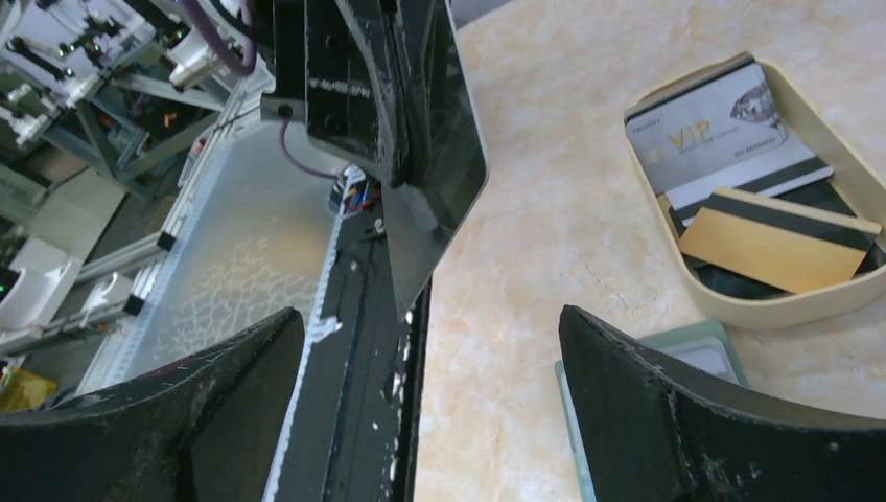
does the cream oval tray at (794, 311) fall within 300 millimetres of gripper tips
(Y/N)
Y.

